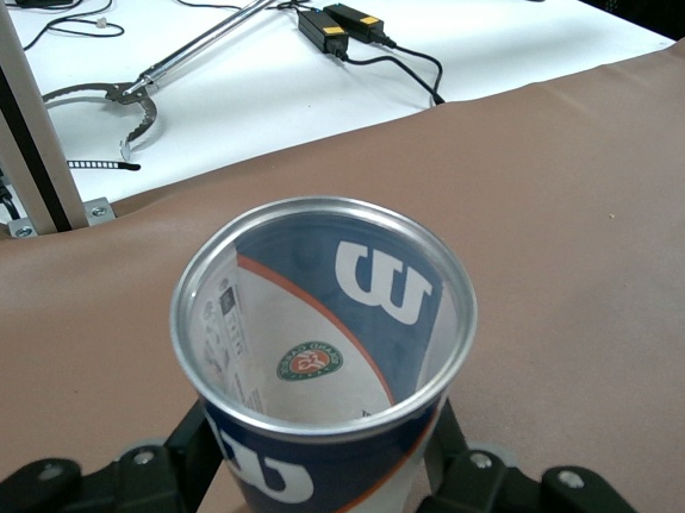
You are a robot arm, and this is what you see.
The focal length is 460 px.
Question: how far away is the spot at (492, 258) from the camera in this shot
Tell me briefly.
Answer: Measured from the camera, the spot at (492, 258) is 43.3 centimeters away.

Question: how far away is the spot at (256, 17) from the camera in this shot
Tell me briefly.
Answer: Measured from the camera, the spot at (256, 17) is 80.0 centimeters away.

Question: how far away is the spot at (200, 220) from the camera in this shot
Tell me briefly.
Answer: Measured from the camera, the spot at (200, 220) is 42.2 centimeters away.

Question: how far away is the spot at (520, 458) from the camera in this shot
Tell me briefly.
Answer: Measured from the camera, the spot at (520, 458) is 30.2 centimeters away.

